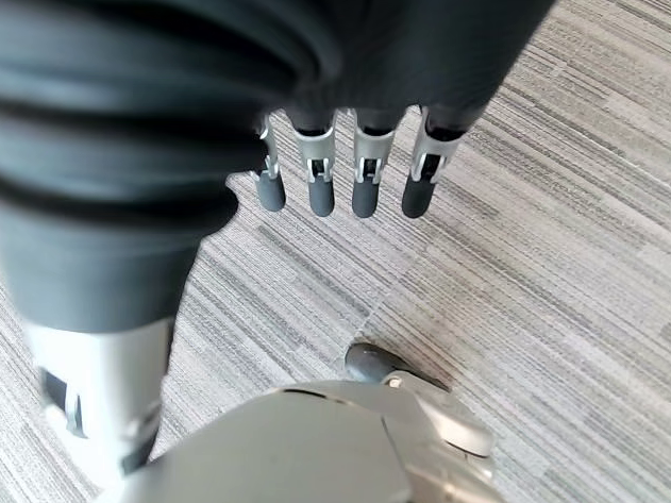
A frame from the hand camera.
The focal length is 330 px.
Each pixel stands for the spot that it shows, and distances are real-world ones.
Based on this photo, what's the distance between the point at (165,352) and the point at (24,232)?
Answer:
6.1 cm
how far away is the point at (219,81) from the camera in this shot
Answer:
6.1 cm
Determine whether the point at (165,352) is positioned farther from the camera than the point at (24,232).
Answer:
Yes
